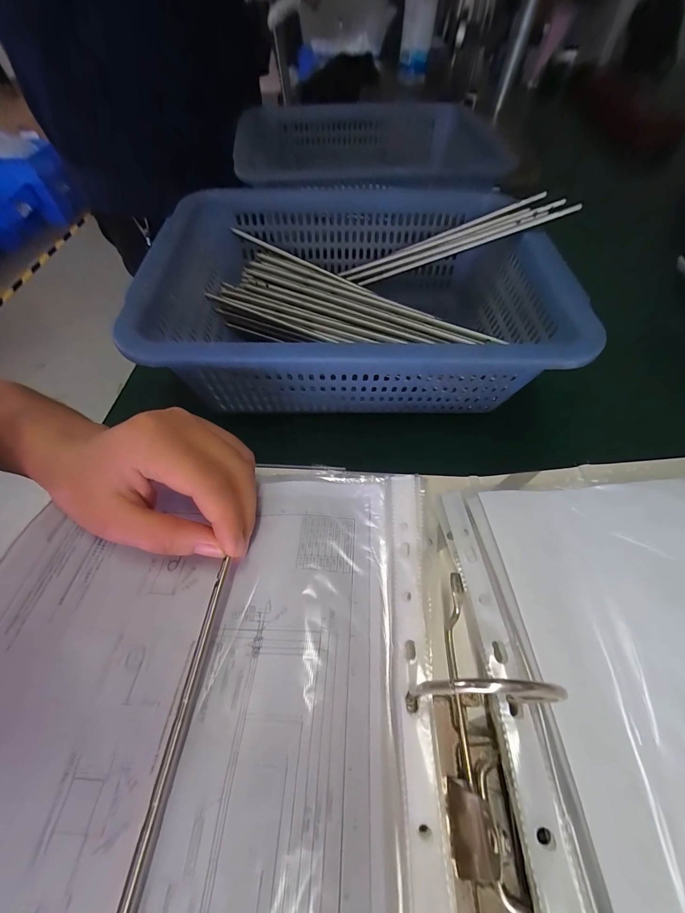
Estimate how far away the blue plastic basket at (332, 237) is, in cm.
28.6
